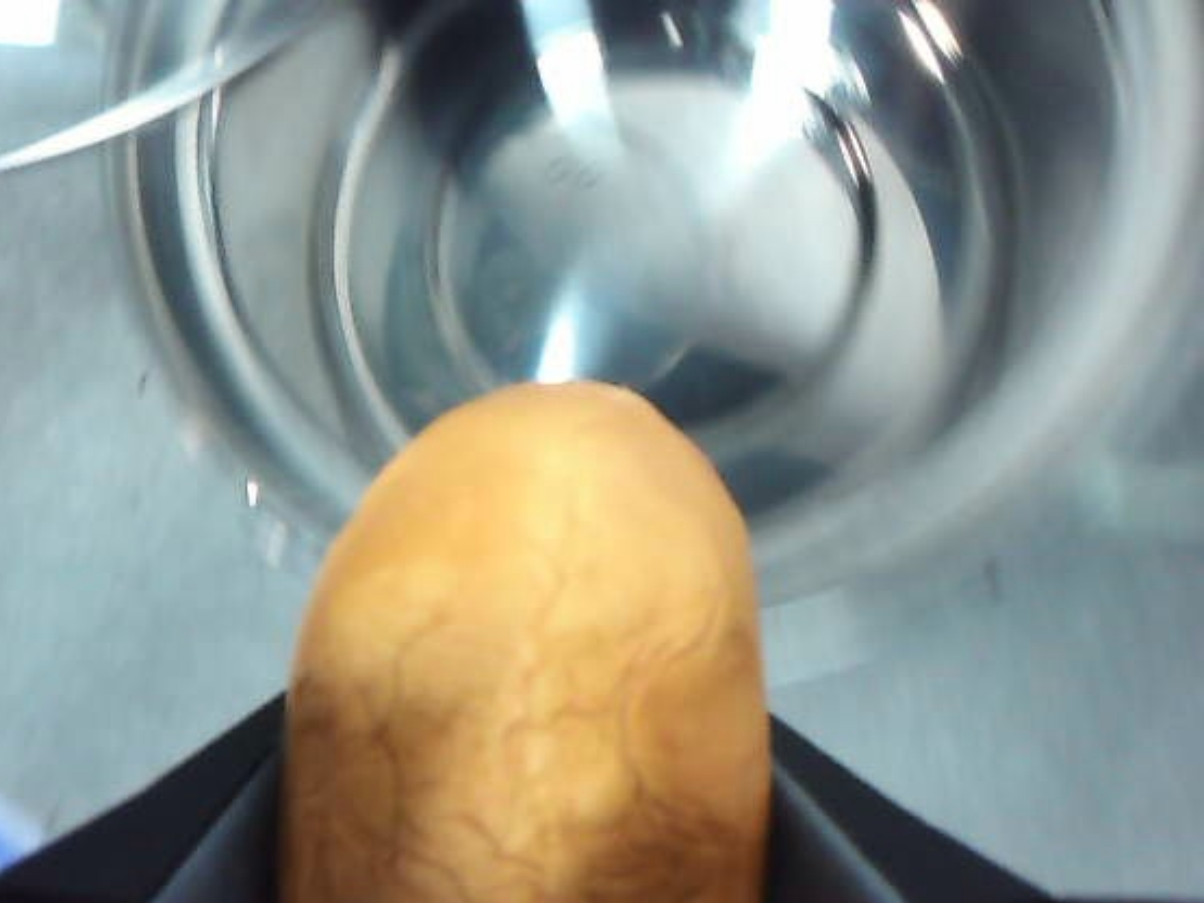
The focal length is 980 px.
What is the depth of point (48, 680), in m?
0.359
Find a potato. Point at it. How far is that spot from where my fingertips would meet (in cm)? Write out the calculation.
Where the fingertips would meet: pixel (526, 706), depth: about 13.4 cm
Potato: pixel (526, 769), depth: about 8.1 cm
Ahead = object depth - fingertip depth = 8.1 - 13.4 = -5.3 cm
Right of the fingertips: about 0.0 cm
Down from the fingertips: about -0.5 cm
Straight-line distance = sqrt(ahead^2 + right^2 + down^2) = sqrt((-5.3)^2 + 0.0^2 + (-0.5)^2) = 5.3 cm
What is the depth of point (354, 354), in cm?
31.7
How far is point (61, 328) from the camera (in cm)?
37.4
